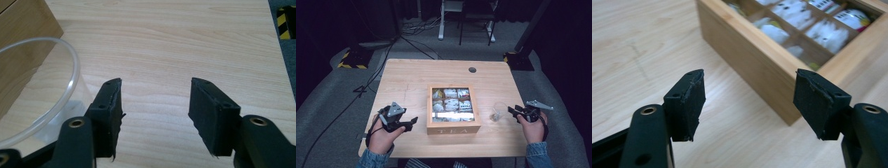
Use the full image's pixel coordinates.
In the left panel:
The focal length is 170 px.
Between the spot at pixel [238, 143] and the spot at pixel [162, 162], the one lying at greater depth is the spot at pixel [162, 162].
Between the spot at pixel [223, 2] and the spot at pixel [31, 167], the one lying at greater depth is the spot at pixel [223, 2].
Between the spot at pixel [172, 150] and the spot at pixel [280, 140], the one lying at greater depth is the spot at pixel [172, 150].
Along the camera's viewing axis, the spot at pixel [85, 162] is 5 centimetres out.
